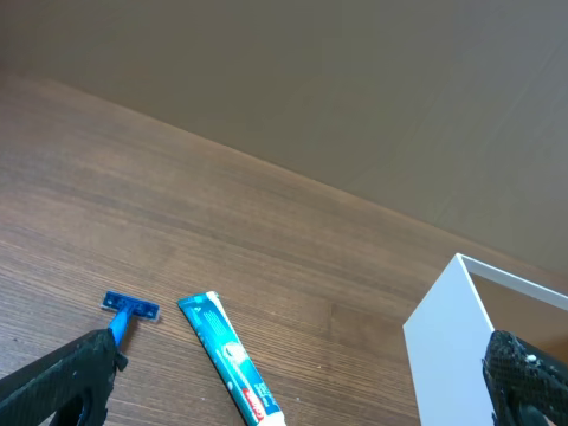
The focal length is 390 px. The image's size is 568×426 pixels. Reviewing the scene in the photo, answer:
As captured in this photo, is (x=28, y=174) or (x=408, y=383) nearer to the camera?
(x=408, y=383)

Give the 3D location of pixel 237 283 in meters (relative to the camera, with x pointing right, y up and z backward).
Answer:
(-0.043, -0.066, -0.364)

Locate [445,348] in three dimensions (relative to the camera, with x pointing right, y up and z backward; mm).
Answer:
(131, -110, -305)

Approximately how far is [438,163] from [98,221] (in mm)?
480

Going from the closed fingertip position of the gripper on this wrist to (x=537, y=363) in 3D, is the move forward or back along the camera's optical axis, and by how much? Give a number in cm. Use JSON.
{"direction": "back", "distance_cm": 2.3}

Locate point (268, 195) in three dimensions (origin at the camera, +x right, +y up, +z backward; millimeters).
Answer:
(-21, 23, -528)

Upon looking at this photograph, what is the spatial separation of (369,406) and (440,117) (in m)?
0.42

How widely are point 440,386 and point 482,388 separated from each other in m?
0.05

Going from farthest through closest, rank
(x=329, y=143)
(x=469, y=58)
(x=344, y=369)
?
(x=329, y=143) → (x=469, y=58) → (x=344, y=369)

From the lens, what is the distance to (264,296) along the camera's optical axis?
14.22 inches

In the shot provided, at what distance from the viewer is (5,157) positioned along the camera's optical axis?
1.304 ft

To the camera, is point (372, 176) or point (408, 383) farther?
point (372, 176)

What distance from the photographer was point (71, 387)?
80mm

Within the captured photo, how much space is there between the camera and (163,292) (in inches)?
12.75

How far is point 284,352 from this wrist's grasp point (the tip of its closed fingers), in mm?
235

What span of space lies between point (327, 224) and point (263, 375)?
0.26 metres

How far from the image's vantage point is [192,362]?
0.28 metres

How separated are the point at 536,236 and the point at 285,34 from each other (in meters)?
0.53

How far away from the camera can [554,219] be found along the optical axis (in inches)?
24.33

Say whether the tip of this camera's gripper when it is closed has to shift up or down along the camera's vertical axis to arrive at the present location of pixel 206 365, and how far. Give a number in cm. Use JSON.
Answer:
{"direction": "down", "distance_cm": 7.7}

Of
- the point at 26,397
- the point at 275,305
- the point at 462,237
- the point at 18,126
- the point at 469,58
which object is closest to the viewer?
the point at 26,397

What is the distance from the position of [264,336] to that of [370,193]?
37.5 centimetres

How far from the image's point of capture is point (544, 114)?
1.747 ft

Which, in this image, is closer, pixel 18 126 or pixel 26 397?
pixel 26 397

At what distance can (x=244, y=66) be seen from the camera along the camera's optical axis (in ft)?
1.81

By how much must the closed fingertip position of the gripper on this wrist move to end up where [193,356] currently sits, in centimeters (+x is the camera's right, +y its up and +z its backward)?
(-7.0, -7.1, -18.8)

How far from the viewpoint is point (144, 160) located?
491mm
